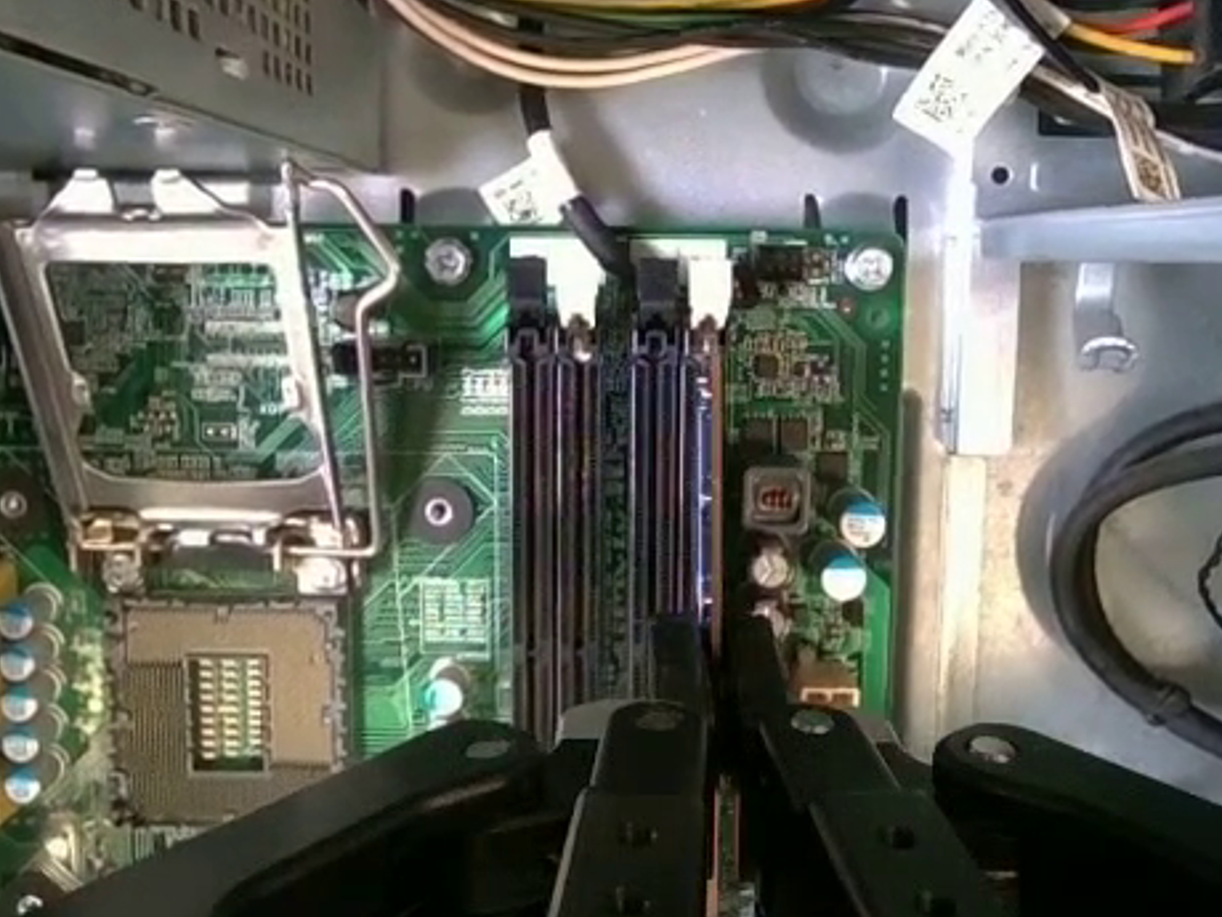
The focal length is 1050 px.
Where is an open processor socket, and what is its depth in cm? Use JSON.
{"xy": [213, 705], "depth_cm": 18.5}
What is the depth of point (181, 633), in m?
0.182
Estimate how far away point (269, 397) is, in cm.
18.1
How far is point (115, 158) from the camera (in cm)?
14.5
